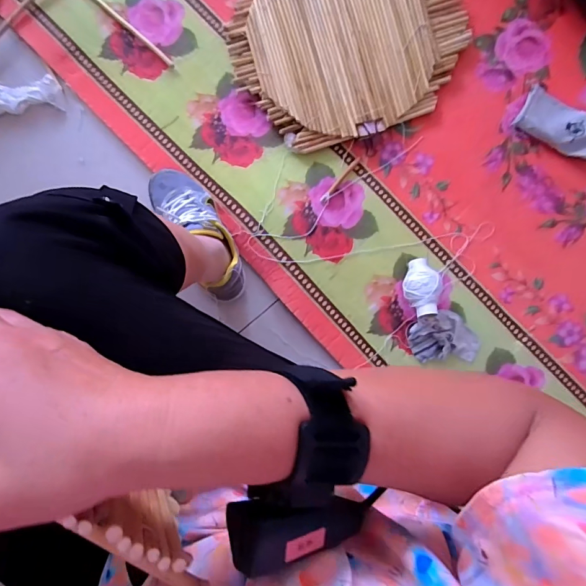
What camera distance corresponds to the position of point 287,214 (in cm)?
70.1

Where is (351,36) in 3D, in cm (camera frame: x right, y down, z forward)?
(9.2, -45.2, 74.6)

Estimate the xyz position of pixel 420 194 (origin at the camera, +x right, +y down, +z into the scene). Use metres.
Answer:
(0.220, -0.175, 0.769)

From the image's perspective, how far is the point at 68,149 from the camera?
2.208 feet

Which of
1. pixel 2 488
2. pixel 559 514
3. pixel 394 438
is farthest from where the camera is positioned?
pixel 394 438

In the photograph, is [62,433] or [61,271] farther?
[61,271]

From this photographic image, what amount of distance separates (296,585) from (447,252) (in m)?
0.67

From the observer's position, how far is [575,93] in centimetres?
82.0

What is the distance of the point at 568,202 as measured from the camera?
81.1 centimetres

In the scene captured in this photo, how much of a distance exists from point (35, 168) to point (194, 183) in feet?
0.95

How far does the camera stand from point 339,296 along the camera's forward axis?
72.3cm

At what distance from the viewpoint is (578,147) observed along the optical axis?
79.9 cm

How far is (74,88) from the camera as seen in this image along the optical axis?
68.6cm

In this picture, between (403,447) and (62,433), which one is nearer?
(62,433)

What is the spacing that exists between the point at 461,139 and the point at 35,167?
774 mm

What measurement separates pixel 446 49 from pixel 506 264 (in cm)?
39.8

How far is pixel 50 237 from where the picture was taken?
24.6 centimetres

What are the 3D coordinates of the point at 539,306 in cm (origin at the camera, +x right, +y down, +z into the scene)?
(43.7, 2.9, 79.4)

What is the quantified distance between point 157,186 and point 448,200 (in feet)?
1.72

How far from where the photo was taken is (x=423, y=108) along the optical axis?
0.77 m

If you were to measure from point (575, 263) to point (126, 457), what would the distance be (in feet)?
2.89

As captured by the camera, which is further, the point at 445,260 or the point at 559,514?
the point at 445,260

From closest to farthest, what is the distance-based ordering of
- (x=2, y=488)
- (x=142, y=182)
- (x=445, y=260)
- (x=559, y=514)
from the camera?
(x=2, y=488)
(x=559, y=514)
(x=142, y=182)
(x=445, y=260)
